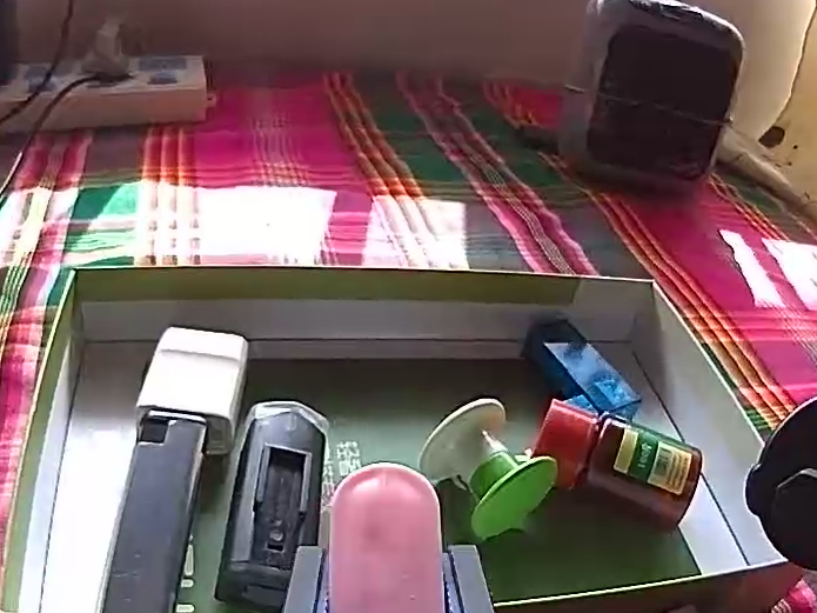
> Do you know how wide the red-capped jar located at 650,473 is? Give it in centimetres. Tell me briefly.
Side to side, the width of the red-capped jar located at 650,473 is about 2.5cm.
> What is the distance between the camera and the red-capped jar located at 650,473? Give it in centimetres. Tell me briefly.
Relative to the camera, the red-capped jar located at 650,473 sits at a depth of 22.4cm.
